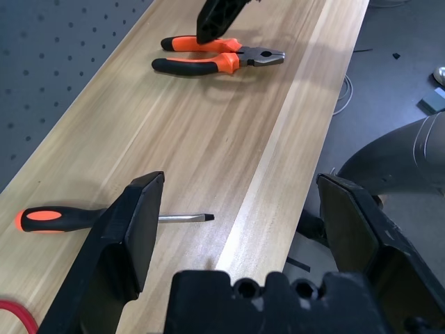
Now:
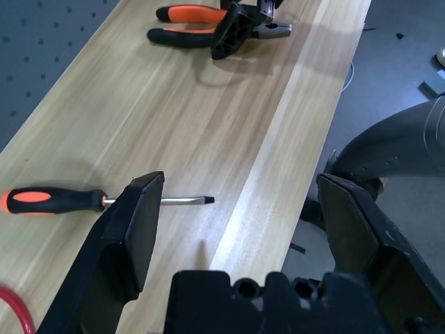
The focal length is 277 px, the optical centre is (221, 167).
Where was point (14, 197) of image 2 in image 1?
[27, 216]
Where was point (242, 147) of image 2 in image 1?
[240, 166]
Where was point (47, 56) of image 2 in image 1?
[60, 85]
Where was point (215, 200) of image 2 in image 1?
[214, 217]
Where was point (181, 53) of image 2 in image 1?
[184, 80]
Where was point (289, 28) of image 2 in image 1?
[283, 56]
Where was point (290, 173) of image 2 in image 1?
[286, 191]
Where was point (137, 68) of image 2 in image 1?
[142, 94]
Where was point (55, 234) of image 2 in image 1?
[64, 251]
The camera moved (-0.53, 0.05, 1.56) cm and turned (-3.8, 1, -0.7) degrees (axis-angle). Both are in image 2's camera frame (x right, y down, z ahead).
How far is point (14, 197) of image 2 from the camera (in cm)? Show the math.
Same point in image 1: (27, 216)
Lens distortion: small
With the camera's turn undone = (27, 216) rotated by (3.8, -1, 0.7) degrees = (21, 195)
Disparity in x = 21 - 14 = 7 px, too small to triangulate
Depth ≈ 22.6 cm
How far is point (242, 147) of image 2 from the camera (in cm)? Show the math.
Same point in image 1: (240, 166)
Lens distortion: small
With the camera's turn undone = (240, 166) rotated by (3.8, -1, 0.7) degrees = (235, 148)
Disparity in x = 235 - 242 = -7 px, too small to triangulate
Depth ≈ 25.5 cm
